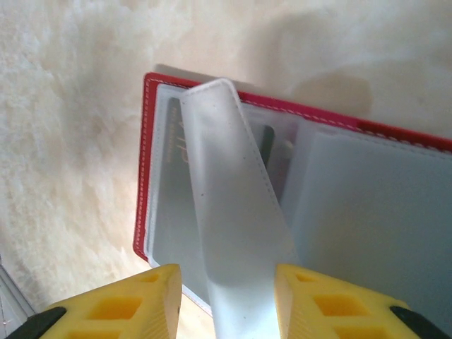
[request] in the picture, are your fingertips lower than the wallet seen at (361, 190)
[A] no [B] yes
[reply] [B] yes
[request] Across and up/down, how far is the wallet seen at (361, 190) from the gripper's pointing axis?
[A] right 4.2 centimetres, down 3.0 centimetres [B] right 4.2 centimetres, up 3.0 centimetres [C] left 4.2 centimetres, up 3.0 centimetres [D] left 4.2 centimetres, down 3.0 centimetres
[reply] [B] right 4.2 centimetres, up 3.0 centimetres
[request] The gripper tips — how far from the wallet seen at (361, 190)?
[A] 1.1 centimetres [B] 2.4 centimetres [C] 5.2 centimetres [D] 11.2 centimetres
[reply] [C] 5.2 centimetres
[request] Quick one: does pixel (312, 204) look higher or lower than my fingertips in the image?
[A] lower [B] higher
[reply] [B] higher
